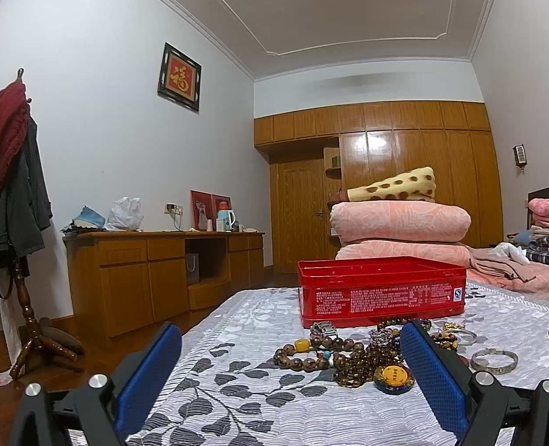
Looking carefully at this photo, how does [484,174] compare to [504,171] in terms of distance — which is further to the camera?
[484,174]

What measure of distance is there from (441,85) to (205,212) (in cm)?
372.5

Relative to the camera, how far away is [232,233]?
8.243 ft

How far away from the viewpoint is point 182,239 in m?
1.924

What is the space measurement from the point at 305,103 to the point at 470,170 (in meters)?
2.572

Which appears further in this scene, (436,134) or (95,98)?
(436,134)

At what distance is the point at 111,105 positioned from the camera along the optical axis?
5.746 ft

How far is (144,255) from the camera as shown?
157.9cm

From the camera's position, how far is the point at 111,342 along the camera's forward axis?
1.251m

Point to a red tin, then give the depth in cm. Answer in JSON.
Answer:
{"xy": [382, 291], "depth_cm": 31.7}

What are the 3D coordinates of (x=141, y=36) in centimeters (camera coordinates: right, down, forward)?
(-130.1, -182.0, 191.5)

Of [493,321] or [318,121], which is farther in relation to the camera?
[318,121]

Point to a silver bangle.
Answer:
(494, 360)

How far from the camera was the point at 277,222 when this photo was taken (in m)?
4.424

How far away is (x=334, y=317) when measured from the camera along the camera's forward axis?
1.048 ft

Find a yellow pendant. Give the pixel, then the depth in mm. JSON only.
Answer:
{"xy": [395, 377], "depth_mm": 166}

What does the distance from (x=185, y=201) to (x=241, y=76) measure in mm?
2352

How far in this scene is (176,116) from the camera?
251.0 centimetres

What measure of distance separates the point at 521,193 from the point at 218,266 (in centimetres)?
348.7

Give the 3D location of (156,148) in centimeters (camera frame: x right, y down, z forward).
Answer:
(-109.2, -70.1, 226.7)
